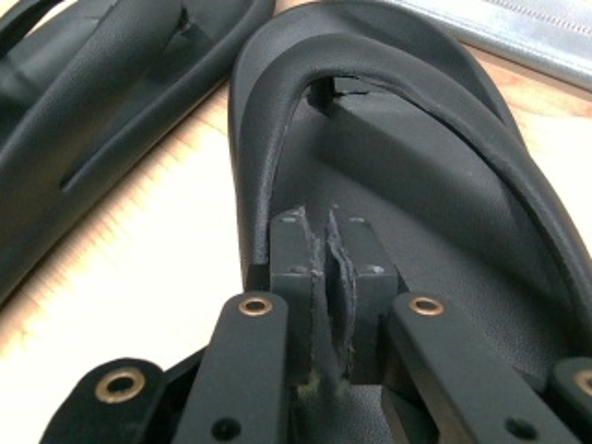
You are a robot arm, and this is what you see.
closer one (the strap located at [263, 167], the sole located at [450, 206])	strap
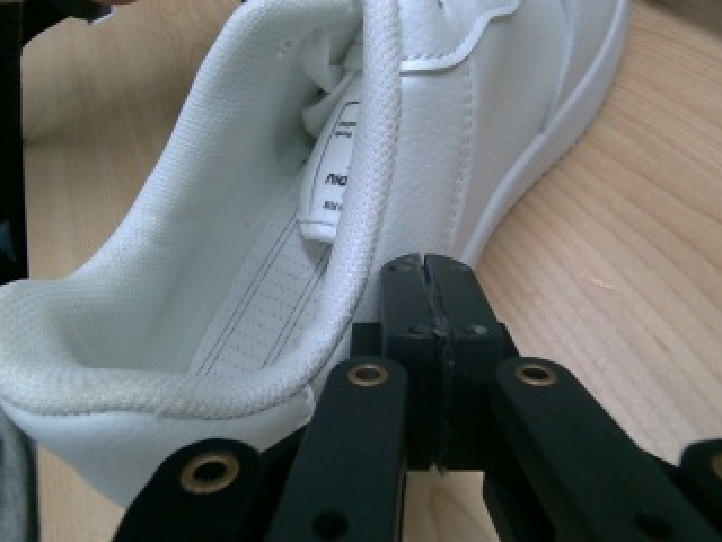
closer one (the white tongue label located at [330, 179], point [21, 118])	white tongue label located at [330, 179]
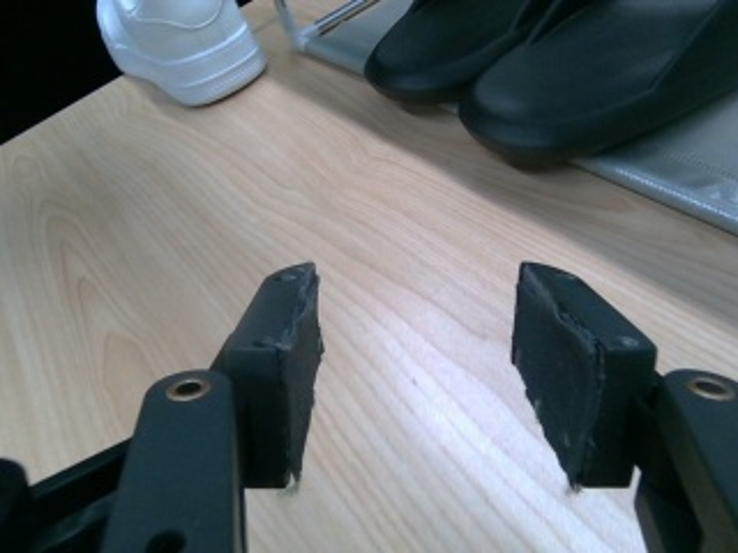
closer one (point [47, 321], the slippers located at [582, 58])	slippers located at [582, 58]
